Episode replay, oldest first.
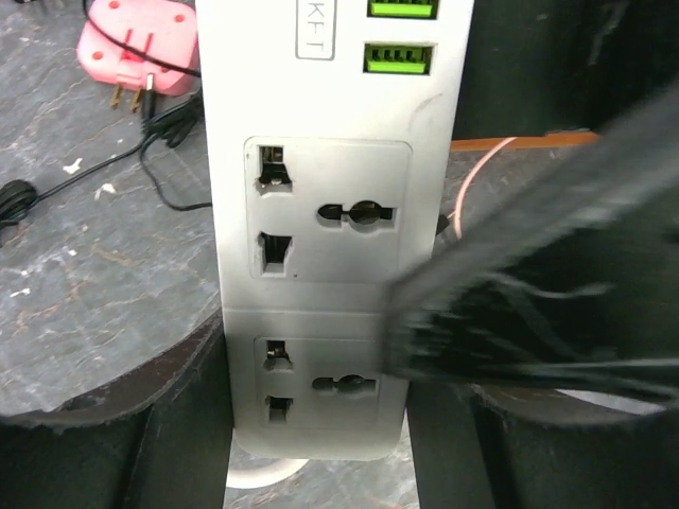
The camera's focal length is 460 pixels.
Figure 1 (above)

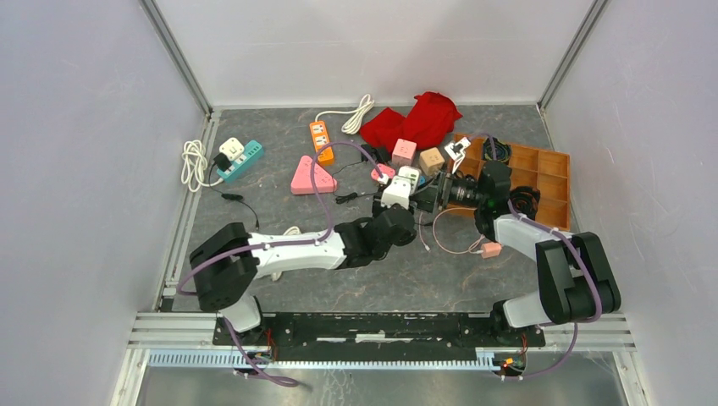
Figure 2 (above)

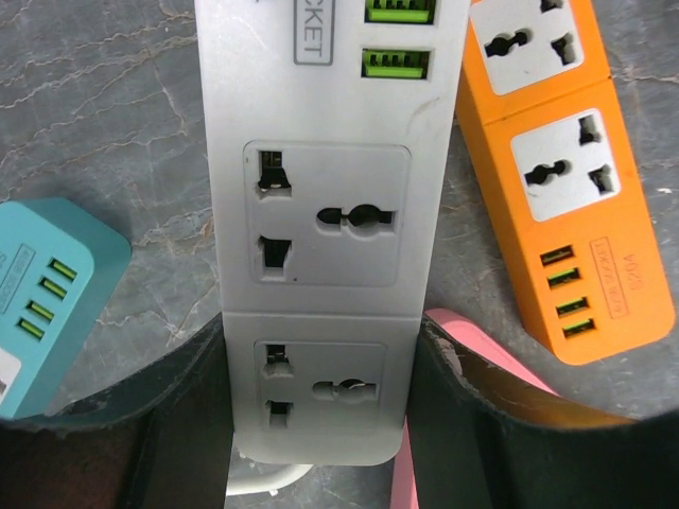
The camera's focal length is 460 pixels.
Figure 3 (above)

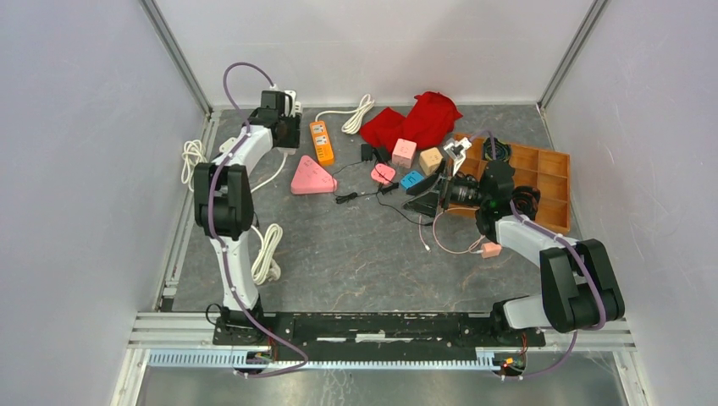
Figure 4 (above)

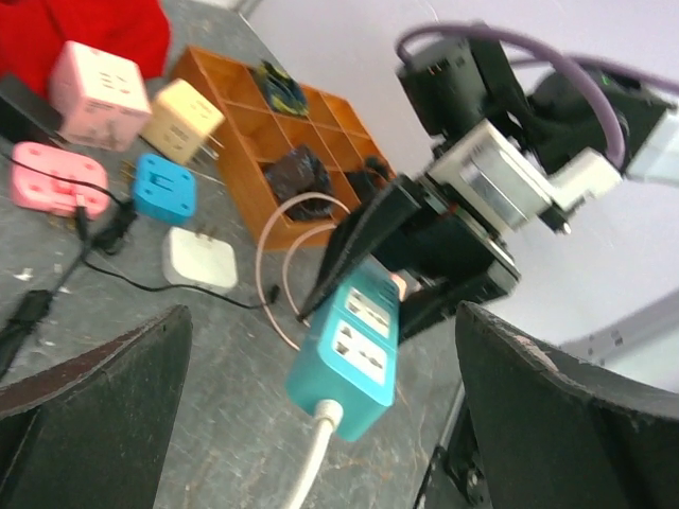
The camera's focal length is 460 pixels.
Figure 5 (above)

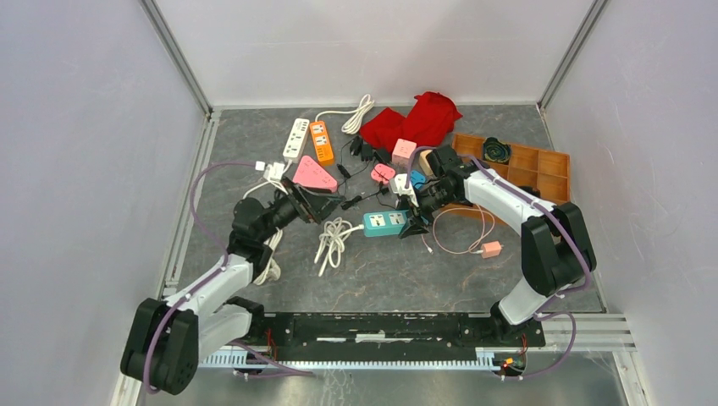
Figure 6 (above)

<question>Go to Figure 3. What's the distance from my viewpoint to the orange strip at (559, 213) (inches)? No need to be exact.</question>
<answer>about 7in</answer>
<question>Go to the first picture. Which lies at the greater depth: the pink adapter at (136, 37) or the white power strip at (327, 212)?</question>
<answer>the pink adapter</answer>
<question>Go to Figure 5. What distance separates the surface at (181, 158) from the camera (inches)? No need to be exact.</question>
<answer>about 18in</answer>
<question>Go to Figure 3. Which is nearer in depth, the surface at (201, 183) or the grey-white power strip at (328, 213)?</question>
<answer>the grey-white power strip at (328, 213)</answer>
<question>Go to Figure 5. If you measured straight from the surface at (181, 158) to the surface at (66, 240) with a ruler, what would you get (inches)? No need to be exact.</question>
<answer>about 6in</answer>
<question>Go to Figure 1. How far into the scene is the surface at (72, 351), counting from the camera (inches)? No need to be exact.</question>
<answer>about 10in</answer>
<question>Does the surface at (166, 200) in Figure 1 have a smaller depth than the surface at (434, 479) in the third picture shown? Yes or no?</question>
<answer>no</answer>
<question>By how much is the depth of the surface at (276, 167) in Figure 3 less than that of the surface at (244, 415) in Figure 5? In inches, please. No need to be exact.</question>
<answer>11in</answer>
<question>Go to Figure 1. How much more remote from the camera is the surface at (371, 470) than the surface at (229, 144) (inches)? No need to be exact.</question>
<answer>about 6in</answer>
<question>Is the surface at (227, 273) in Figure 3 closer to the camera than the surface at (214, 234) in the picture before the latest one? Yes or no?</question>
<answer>yes</answer>
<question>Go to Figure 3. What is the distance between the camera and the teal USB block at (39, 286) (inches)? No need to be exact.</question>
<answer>about 7in</answer>
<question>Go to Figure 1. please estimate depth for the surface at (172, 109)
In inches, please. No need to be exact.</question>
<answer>about 10in</answer>
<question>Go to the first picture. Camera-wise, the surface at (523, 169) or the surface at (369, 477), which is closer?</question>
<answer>the surface at (369, 477)</answer>
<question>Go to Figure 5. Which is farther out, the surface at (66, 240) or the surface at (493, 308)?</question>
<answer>the surface at (493, 308)</answer>
